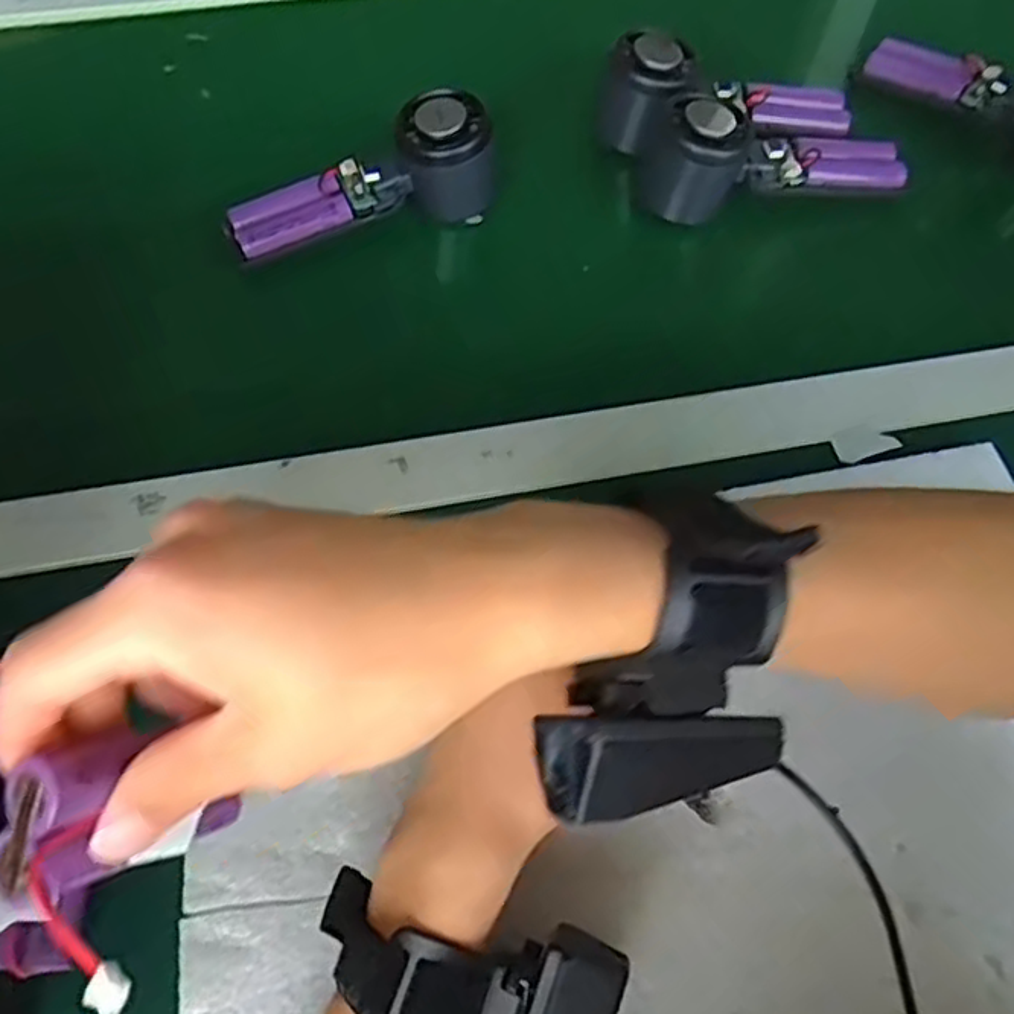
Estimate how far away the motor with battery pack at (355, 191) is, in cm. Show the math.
Edge pixels: (227, 211), (494, 163)
Actual span ~ 15.7 cm
Span in the image = sqrt((494 - 227)**2 + (211 - 163)**2) = 271 px
Focal length ~ 850 px
Distance from the camera = focal length * actual span / span in the image = 850 * 15.7 / 271 = 49.2 cm
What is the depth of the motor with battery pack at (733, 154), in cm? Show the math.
Edge pixels: (635, 192), (896, 148)
Actual span ~ 16.0 cm
Span in the image = sqrt((896 - 635)**2 + (192 - 148)**2) = 265 px
Distance from the camera = focal length * actual span / span in the image = 850 * 16.0 / 265 = 51.3 cm
